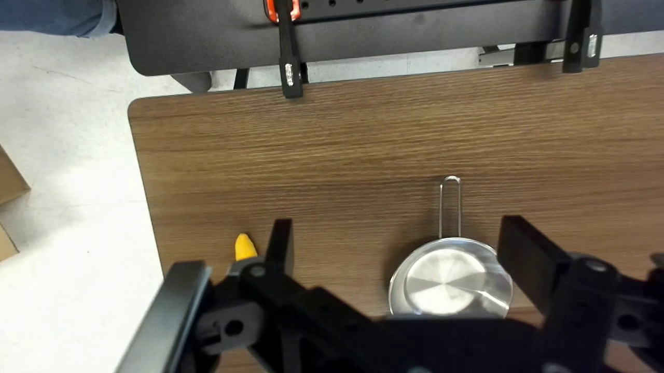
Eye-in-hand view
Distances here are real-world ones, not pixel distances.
Input: Report the point-to-point distance between pixel column 359, row 53 and pixel column 506, row 56. Tell me briefly.
Output: approx 16.8cm
Input: Along the viewing direction, how far away is pixel column 506, row 56? Tell me briefly.
Output: Somewhere near 41.4cm.
Input: is pixel column 488, row 23 nearer to camera compared to pixel column 257, row 249
Output: Yes
Input: Pixel column 359, row 53 farther than pixel column 494, row 349 by? Tell me briefly.
Output: Looks like 28.2cm.
Input: From this vantage point, how far off is pixel column 460, row 89? Tell me briefly.
Output: Roughly 38.1cm from the viewpoint.
Input: How far is pixel column 257, row 249 away from pixel column 294, row 184? Tell me briefly.
Output: About 9.1cm apart.
Input: Pixel column 494, row 349 is how far from pixel column 488, row 23? Tell me briefly.
Output: About 35.0cm apart.
Input: Looking at this photo, what's the depth of pixel column 294, row 184? Tell me briefly.
Output: Depth: 41.4cm.
